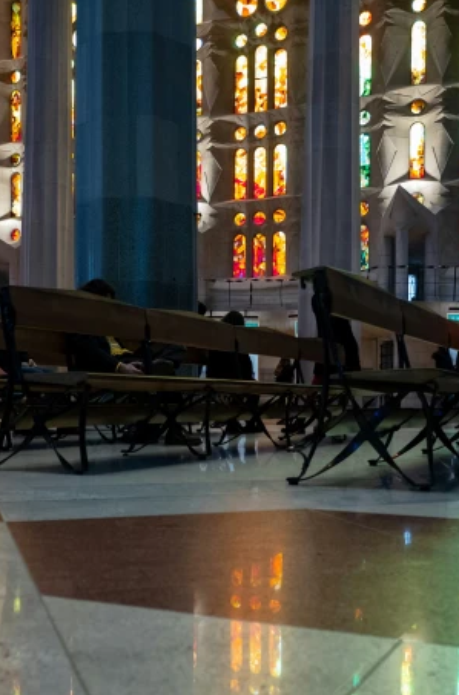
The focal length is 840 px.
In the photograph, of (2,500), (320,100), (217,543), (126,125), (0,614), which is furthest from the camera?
(320,100)

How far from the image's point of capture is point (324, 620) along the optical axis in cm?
130

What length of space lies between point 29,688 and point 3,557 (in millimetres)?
869

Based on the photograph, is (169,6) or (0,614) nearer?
(0,614)

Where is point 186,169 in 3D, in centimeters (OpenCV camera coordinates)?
(-43, -178, 862)

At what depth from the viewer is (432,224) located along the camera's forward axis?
87.5 ft

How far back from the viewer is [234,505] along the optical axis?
9.00 ft

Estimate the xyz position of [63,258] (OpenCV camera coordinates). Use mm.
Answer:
(-4207, -2233, 21644)

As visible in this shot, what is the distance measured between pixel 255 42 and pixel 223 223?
6282 millimetres

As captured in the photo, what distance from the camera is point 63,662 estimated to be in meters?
1.09

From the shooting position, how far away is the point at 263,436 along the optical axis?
25.4 ft

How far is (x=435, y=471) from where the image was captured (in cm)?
404

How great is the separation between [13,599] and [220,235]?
28216 mm

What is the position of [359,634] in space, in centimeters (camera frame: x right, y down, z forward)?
(20, 43, 122)

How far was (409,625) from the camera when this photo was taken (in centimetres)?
128

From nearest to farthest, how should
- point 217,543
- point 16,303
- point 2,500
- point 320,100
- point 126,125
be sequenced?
point 217,543 → point 2,500 → point 16,303 → point 126,125 → point 320,100

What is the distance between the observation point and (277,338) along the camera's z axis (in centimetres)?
617

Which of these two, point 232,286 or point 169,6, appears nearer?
point 169,6

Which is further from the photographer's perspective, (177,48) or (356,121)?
(356,121)

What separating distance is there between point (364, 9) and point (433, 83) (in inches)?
143

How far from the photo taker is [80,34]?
876 centimetres

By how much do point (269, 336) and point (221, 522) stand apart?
379cm

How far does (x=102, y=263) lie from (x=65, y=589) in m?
6.87
